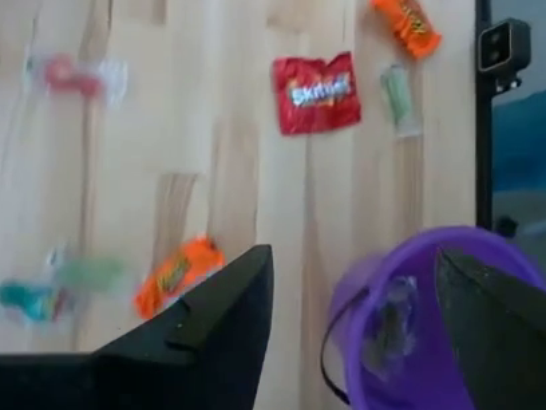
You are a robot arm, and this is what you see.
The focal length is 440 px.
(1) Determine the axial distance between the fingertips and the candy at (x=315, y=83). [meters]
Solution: ~0.309 m
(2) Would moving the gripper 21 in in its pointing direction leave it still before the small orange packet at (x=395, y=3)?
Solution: no
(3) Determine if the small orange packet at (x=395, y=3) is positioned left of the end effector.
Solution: no
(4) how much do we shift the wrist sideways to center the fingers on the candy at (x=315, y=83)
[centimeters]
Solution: 1.3 cm left
